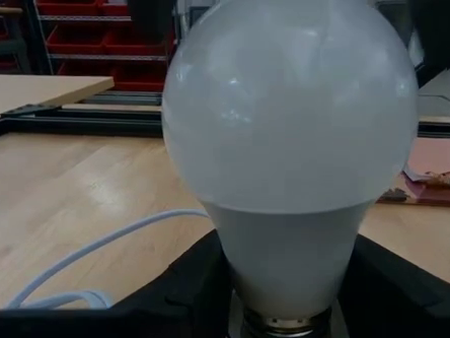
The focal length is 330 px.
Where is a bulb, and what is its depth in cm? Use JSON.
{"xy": [289, 97], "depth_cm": 5.7}
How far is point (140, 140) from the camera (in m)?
0.456
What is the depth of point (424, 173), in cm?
31.9
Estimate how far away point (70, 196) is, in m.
0.318
